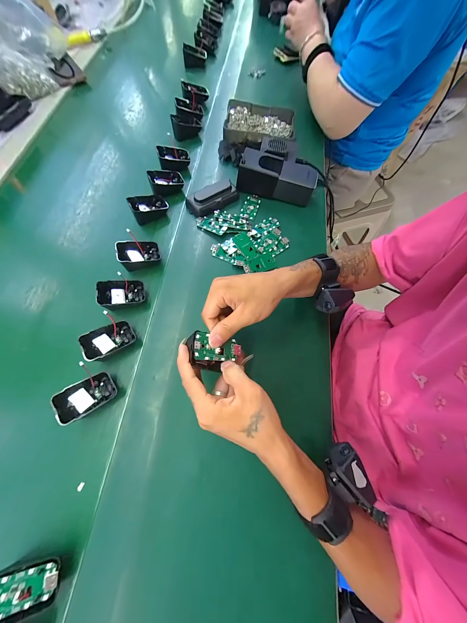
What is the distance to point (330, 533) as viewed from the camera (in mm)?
213

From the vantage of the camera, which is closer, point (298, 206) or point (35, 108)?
point (298, 206)

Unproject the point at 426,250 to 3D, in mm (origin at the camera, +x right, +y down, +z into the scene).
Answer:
(253, -80, 285)

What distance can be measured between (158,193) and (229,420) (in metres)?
0.441

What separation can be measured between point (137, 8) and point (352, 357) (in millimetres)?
1301

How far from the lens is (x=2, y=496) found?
0.615m

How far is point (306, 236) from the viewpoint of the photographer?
441 millimetres

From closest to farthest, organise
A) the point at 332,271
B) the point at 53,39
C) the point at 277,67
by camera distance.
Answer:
the point at 332,271
the point at 53,39
the point at 277,67

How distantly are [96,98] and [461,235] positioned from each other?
0.991m

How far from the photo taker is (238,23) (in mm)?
803

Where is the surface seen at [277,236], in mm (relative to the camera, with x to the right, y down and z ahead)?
(85, -146, 425)

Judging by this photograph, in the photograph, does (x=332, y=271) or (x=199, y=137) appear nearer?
(x=332, y=271)

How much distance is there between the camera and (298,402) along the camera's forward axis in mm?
336

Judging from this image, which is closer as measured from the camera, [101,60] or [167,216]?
[167,216]

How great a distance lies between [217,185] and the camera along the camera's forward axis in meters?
0.446

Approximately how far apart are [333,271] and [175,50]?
1.099 meters

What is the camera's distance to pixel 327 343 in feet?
1.171

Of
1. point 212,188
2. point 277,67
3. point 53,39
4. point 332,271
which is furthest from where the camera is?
point 277,67

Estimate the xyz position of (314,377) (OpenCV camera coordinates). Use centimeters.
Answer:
(13.1, 10.6, 34.9)

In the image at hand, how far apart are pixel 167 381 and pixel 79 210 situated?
0.402 m

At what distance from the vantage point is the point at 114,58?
757mm

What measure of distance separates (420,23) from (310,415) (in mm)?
687

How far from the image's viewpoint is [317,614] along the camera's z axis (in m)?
0.277
